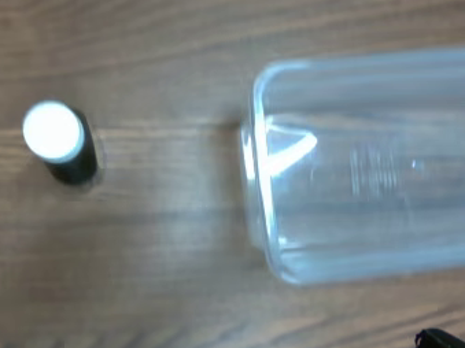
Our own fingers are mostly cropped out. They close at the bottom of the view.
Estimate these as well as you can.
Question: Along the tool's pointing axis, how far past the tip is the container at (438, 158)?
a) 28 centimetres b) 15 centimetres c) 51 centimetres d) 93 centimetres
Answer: a

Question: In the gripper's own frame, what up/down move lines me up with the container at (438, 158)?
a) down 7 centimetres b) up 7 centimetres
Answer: a

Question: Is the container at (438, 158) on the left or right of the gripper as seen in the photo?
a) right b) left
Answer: a

